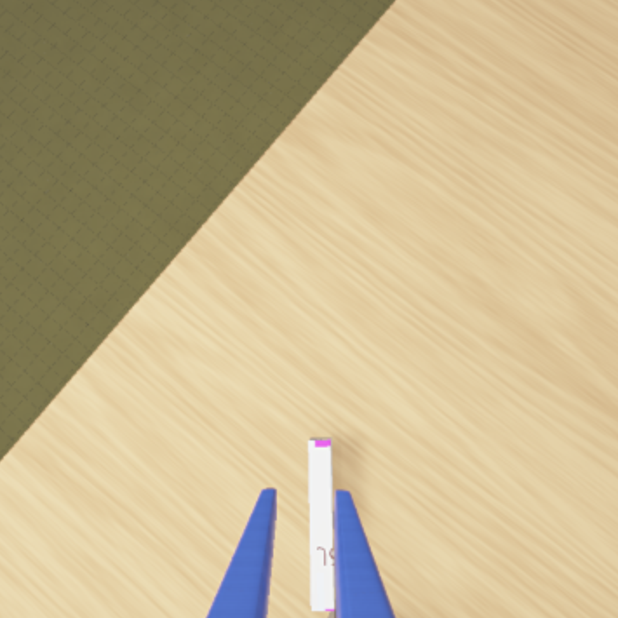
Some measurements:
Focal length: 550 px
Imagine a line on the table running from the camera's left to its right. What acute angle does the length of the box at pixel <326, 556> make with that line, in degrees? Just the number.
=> 89
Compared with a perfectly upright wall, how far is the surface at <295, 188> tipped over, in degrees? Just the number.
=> 90
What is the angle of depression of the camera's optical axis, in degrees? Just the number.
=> 80
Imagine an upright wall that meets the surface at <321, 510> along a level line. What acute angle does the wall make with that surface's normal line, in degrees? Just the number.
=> 1
